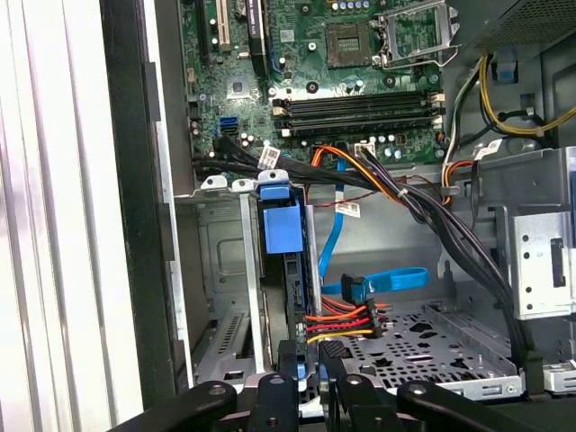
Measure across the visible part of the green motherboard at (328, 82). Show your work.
True size ~ 24.6 cm
Opposite edges: (187, 82), (441, 82)
Size in the image = 441 - 187 = 254 px
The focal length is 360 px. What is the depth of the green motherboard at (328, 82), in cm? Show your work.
Depth = focal length * true size / size in the image = 360 * 24.6 / 254 = 34.9 cm
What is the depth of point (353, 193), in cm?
30.9
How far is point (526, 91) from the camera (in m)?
0.357
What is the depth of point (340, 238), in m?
0.368
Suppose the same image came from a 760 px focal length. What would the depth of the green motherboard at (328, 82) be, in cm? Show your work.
Depth = focal length * true size / size in the image = 760 * 24.6 / 254 = 73.6 cm
